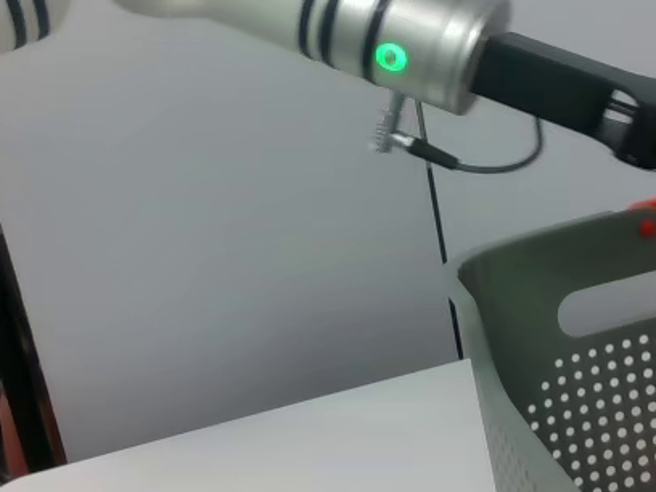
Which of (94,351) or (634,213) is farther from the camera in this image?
(94,351)

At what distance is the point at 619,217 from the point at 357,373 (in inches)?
17.05

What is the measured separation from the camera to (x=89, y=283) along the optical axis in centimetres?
86.3

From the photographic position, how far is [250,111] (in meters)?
0.839

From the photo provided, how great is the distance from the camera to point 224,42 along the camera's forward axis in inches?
32.27

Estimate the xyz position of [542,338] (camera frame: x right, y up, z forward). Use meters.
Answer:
(0.117, -0.050, 0.534)

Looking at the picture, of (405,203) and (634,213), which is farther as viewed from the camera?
(405,203)

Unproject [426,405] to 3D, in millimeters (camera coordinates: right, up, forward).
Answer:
(77, -125, 770)

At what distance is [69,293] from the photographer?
0.863m

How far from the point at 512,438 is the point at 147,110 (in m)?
0.522

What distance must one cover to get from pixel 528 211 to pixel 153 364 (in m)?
0.368

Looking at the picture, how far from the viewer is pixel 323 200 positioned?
87.0 centimetres

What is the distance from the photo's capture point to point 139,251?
0.862m

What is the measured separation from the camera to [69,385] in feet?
2.918

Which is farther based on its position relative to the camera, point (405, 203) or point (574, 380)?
point (405, 203)

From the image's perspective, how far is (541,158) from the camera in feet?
2.864

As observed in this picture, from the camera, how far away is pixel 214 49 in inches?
32.30

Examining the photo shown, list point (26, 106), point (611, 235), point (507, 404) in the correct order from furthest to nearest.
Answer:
point (26, 106)
point (611, 235)
point (507, 404)

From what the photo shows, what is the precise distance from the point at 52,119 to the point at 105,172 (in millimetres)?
62

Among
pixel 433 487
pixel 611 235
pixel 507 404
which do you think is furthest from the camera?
pixel 433 487

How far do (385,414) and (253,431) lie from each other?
0.349ft

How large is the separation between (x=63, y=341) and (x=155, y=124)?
213 millimetres

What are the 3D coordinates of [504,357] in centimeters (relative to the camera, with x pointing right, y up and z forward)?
(9.4, -6.0, 52.8)
